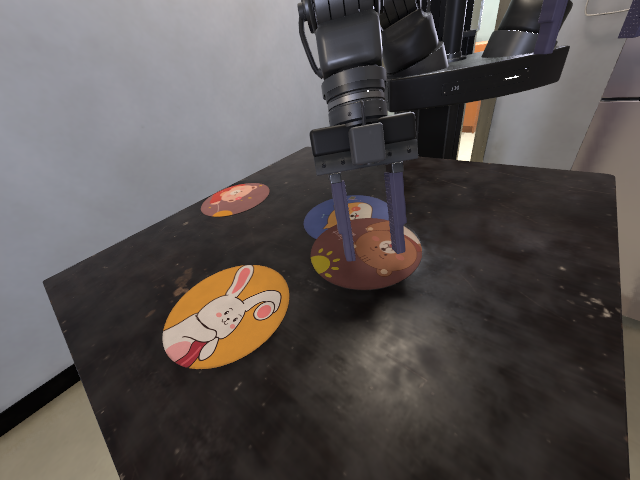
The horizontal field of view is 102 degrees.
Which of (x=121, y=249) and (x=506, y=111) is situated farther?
(x=506, y=111)

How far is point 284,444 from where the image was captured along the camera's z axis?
20.7 cm

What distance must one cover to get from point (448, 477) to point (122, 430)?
0.892 ft

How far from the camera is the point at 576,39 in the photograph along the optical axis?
3.696 ft

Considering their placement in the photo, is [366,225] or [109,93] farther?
[109,93]

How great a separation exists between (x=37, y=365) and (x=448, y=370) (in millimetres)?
1505

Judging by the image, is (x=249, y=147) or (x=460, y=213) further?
(x=249, y=147)

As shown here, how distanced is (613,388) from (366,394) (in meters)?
0.191

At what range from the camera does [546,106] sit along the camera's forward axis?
1298 millimetres

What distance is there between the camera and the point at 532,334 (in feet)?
0.808

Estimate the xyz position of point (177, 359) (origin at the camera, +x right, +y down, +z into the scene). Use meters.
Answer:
(-0.155, 0.130, 0.282)

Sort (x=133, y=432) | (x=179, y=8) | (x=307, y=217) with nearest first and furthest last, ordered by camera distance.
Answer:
(x=133, y=432)
(x=307, y=217)
(x=179, y=8)

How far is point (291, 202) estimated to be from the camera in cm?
54.5

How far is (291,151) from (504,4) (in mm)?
1244

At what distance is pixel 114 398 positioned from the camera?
26.0 cm

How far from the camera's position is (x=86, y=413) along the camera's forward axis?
101.8 centimetres

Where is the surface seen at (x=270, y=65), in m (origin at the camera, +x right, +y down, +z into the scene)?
(-0.262, -0.925, 1.380)

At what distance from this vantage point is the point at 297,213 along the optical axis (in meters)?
0.503

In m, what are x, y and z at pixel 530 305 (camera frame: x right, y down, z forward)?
(0.219, 0.068, 0.270)

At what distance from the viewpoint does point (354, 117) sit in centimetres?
26.1

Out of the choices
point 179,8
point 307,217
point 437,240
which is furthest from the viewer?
point 179,8

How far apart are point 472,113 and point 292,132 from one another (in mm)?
2189

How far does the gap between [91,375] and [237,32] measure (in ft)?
4.767
